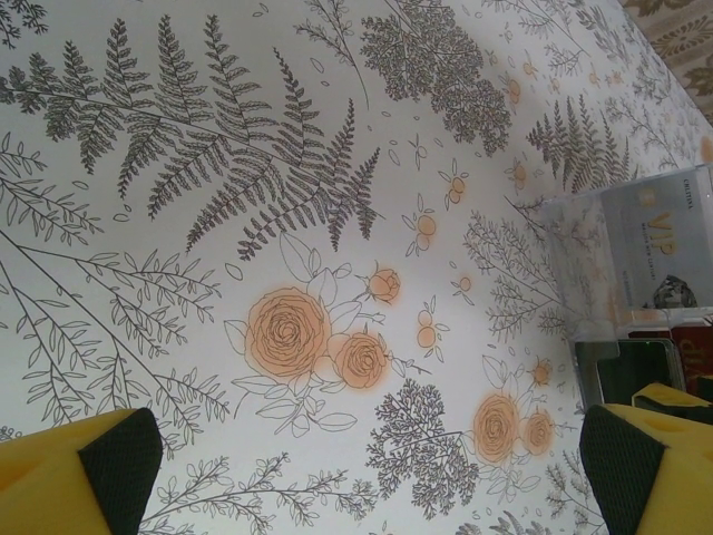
**Question:** How far back from the lens is the point at (290, 353), in m?
**Answer:** 0.193 meters

**Question:** How far back from the lens is the point at (54, 514), in m?
**Answer:** 0.064 meters

**Question:** How far back from the lens is the point at (429, 439), in m?
**Answer:** 0.231 meters

**Question:** How far back from the lens is the point at (104, 171), in m?
**Answer:** 0.159 meters

**Question:** How far back from the lens is the point at (245, 49), in m?
**Answer:** 0.193 meters

**Question:** How far back from the lens is the point at (608, 353), in m?
**Answer:** 0.285 meters

